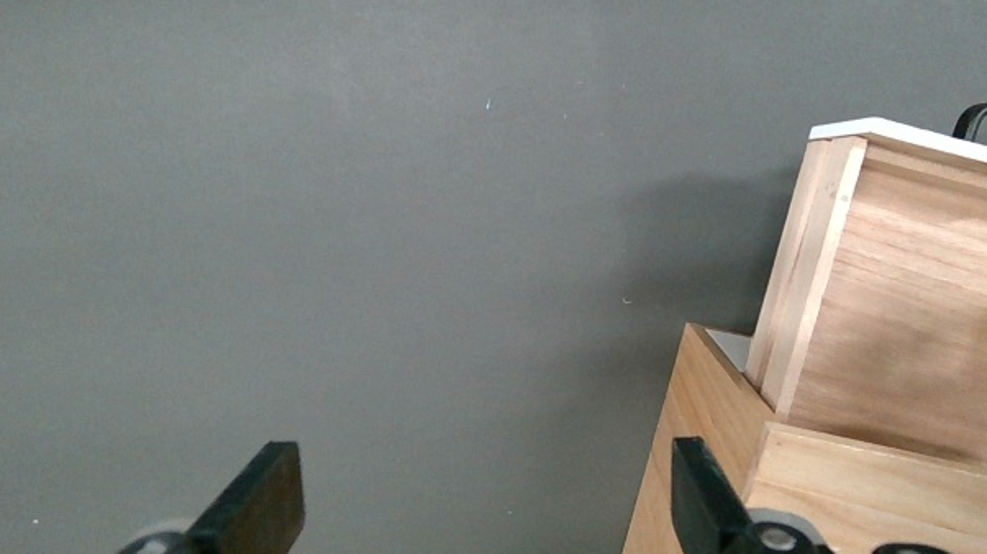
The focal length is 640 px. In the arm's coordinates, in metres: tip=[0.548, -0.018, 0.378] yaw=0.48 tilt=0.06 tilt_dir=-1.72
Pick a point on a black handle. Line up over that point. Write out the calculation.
Black handle: at (968, 120)
Where the gripper would land: (533, 252)
Offset right in the picture ≈ 0.279 m
Offset up in the picture ≈ 0.101 m
Picture right, in the arm's axes = (cos(yaw), sin(yaw)) = (cos(0.48), sin(0.48)) = (0.887, 0.462)
Picture up, in the arm's axes = (-sin(yaw), cos(yaw)) = (-0.462, 0.887)
Move = offset right × picture right + offset up × picture up = 0.279 × (0.887, 0.462) + 0.101 × (-0.462, 0.887) = (0.201, 0.218) m
Target = tip + move = (0.548, -0.018) + (0.201, 0.218) = (0.749, 0.200) m
Distance to move = √(0.201² + 0.218²) = 0.297 m
Already lined up (within 0.02 m)? 0.297 ≥ 0.02, so no
